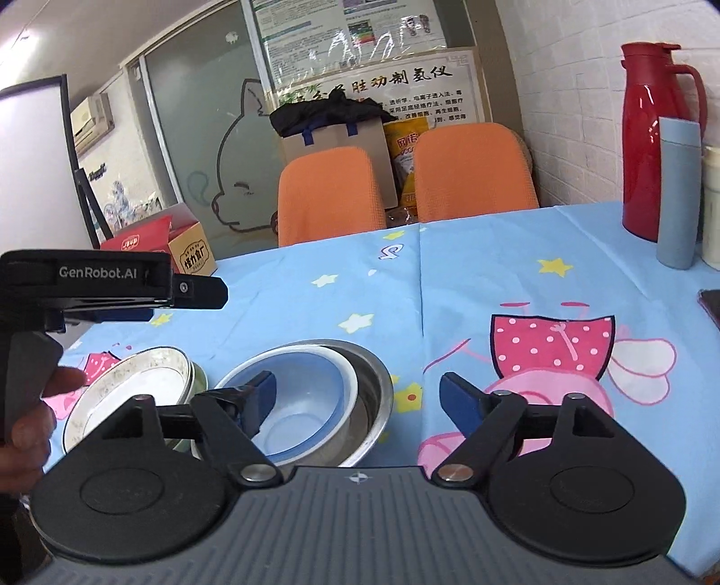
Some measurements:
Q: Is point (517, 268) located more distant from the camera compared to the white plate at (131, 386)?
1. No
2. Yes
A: 2
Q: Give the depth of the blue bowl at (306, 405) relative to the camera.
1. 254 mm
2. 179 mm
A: 1
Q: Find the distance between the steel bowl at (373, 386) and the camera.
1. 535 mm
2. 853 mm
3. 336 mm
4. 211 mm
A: 4
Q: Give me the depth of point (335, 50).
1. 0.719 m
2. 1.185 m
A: 2
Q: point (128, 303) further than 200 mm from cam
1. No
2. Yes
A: 1
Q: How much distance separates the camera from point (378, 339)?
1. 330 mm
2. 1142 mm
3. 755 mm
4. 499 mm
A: 1
